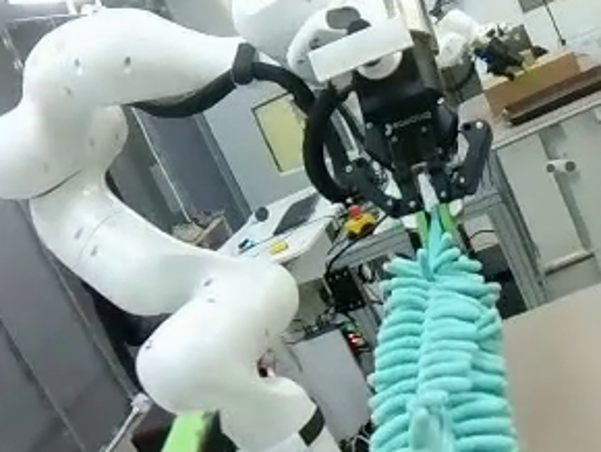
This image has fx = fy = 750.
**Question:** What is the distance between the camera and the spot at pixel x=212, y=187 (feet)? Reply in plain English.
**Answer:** The scene depth at the spot at pixel x=212, y=187 is 19.1 feet.

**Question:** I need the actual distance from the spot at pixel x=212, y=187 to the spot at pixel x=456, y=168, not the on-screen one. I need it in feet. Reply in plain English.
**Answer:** Between the spot at pixel x=212, y=187 and the spot at pixel x=456, y=168, the distance is 17.4 feet.

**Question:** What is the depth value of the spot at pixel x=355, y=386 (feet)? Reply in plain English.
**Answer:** Along the camera's viewing axis, the spot at pixel x=355, y=386 is 8.6 feet out.

